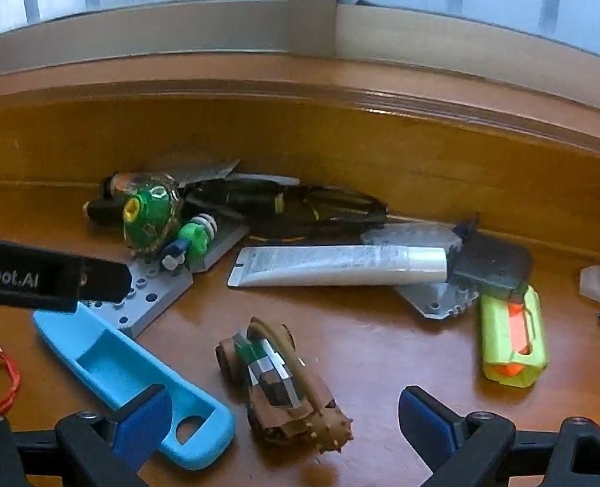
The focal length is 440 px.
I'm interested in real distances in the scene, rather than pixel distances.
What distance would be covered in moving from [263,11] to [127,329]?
12.29 inches

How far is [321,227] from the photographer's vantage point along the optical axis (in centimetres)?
30.6

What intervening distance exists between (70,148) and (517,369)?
14.92 inches

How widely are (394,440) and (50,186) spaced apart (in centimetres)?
37.3

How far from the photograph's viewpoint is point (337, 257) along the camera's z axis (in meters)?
0.26

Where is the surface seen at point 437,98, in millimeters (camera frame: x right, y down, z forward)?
(95, -102, 284)

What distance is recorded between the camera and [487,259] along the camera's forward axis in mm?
264

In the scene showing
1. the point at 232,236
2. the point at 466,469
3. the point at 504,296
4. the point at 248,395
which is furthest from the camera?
the point at 232,236

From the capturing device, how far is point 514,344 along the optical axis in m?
0.21

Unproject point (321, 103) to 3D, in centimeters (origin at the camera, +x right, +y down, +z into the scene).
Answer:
(1.5, -9.6, 29.0)

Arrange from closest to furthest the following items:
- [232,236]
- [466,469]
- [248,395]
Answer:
1. [466,469]
2. [248,395]
3. [232,236]

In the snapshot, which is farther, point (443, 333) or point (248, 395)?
point (443, 333)

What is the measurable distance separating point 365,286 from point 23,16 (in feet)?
2.15

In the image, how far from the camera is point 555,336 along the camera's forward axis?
0.777 feet

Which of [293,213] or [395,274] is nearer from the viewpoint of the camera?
[395,274]

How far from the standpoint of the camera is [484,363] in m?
0.21

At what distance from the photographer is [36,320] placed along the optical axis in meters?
0.22

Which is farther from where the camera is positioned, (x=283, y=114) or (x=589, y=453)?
(x=283, y=114)

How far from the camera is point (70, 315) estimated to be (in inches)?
8.85

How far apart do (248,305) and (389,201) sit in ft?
0.44

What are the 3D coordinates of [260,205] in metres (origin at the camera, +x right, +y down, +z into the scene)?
(-0.026, -0.026, 0.295)

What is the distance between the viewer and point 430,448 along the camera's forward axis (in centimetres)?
10.4

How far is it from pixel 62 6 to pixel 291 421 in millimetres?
638
